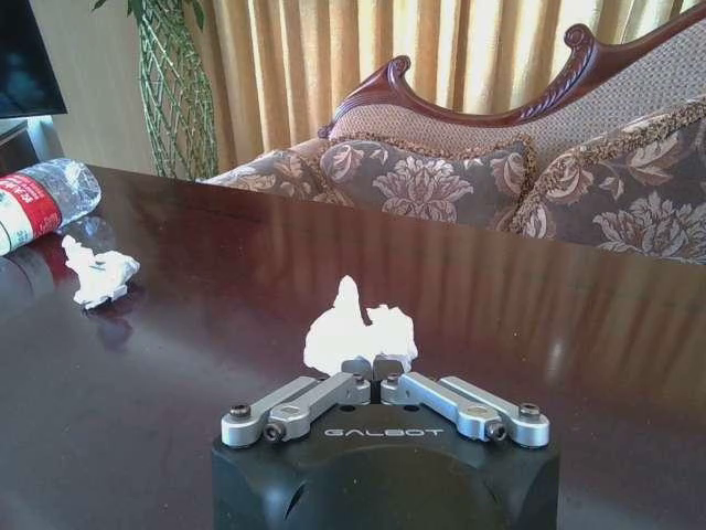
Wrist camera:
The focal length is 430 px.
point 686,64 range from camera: 44.4 in.
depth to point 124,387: 9.6 in.
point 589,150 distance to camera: 44.9 in.
